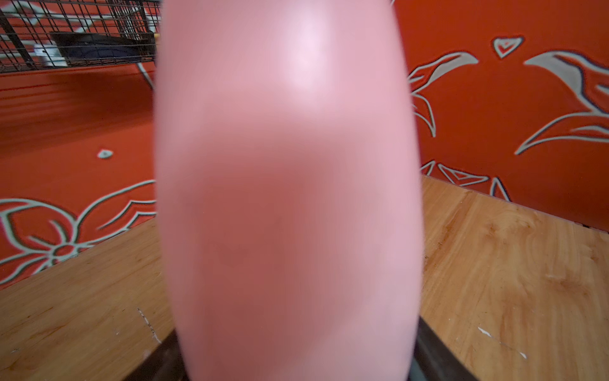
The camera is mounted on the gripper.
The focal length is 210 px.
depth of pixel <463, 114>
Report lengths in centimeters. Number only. 47.6
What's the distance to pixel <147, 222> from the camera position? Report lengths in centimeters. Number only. 41.5
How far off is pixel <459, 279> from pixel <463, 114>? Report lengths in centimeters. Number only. 35.5
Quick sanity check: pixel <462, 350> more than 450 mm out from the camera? nope
